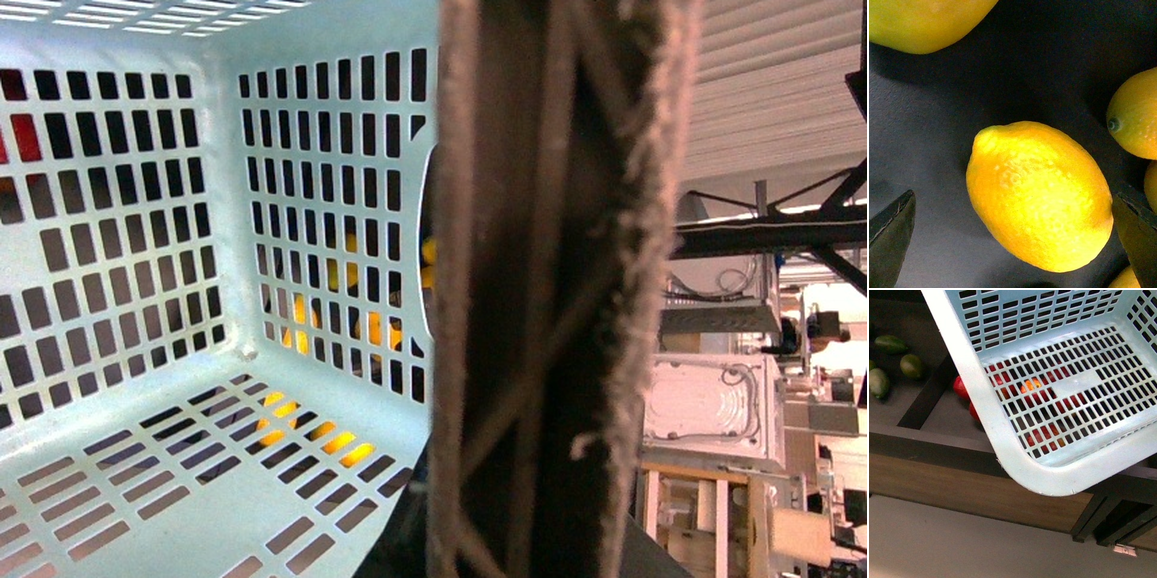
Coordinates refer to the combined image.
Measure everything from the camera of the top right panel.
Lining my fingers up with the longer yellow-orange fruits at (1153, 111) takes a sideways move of 8 cm to the right.
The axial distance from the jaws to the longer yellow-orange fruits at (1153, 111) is 5 cm.
